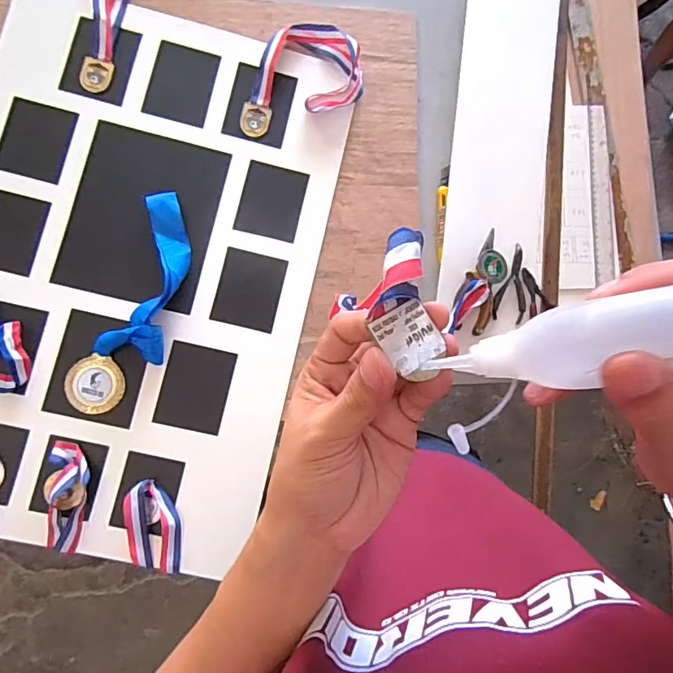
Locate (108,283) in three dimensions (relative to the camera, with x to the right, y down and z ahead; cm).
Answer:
(-31.3, -7.3, 68.1)

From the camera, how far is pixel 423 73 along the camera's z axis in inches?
29.67

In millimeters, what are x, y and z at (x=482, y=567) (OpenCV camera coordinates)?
(100, 159, 341)

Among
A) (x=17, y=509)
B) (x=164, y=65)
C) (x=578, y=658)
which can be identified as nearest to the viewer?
(x=578, y=658)

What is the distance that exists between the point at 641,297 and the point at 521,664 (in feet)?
0.650

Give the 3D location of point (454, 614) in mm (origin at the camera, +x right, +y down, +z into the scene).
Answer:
(70, 165, 294)

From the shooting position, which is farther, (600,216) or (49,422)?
(600,216)

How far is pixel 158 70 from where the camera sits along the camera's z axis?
717 millimetres

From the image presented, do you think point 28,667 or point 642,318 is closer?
point 642,318

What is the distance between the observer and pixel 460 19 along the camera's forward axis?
2.502 feet

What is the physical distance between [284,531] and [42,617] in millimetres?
1405

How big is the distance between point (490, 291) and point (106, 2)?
2.241 feet

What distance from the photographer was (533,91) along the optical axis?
2.496 ft

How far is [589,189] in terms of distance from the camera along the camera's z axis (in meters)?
0.755

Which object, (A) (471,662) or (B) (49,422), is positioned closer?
(A) (471,662)

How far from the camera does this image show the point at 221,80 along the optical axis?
717mm

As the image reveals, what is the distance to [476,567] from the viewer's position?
343 millimetres

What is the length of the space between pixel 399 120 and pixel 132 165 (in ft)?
1.294

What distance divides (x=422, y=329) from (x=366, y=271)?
49.9cm

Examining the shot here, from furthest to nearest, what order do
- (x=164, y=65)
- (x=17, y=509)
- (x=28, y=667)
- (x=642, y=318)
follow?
1. (x=28, y=667)
2. (x=164, y=65)
3. (x=17, y=509)
4. (x=642, y=318)

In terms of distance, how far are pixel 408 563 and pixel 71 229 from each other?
0.608 metres

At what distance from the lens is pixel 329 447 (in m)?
0.239

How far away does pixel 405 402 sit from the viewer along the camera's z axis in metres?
0.272
